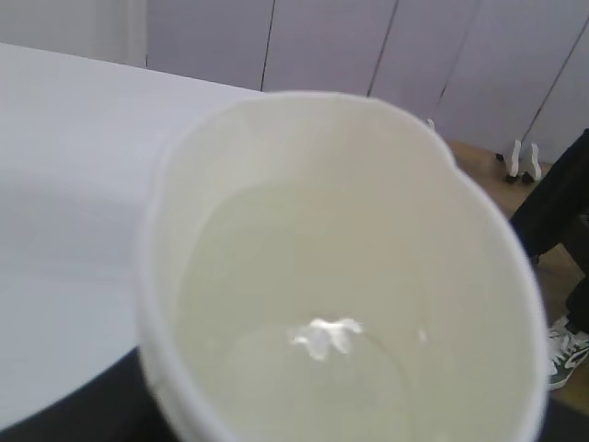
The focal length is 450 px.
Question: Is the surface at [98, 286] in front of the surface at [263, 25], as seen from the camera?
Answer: Yes.

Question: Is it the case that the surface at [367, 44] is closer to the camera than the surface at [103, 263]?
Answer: No.

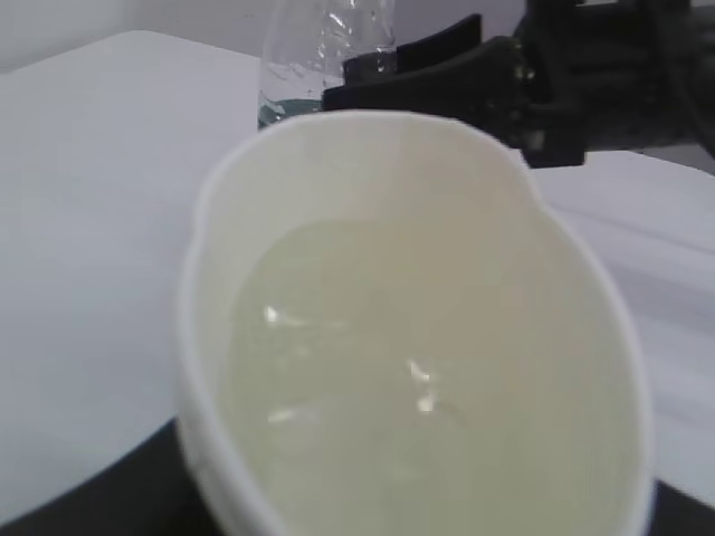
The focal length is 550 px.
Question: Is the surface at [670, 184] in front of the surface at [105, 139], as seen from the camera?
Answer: No.

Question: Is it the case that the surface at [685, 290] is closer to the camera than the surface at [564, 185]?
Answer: Yes.

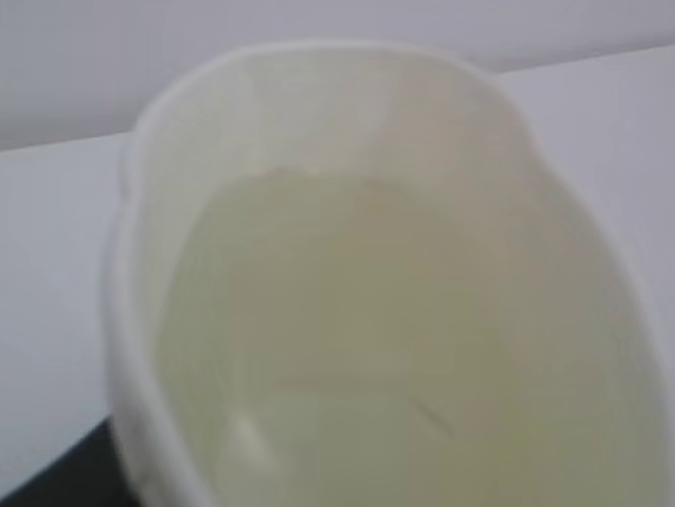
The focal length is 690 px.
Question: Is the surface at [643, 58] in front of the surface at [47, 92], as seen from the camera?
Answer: No.

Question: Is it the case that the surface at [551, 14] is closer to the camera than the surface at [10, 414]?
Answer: No.

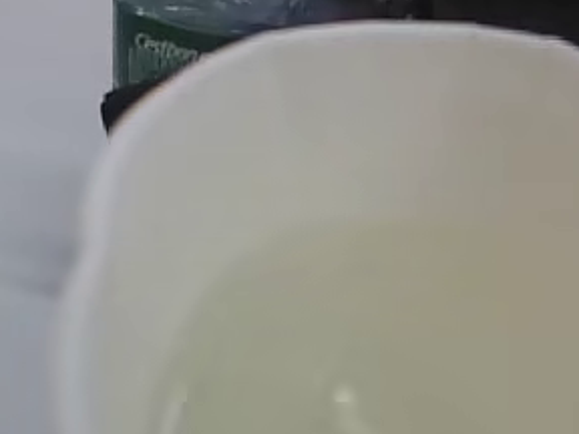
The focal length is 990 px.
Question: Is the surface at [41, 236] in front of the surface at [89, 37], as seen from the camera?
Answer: Yes.

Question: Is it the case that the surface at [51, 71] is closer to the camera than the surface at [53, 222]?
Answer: No.

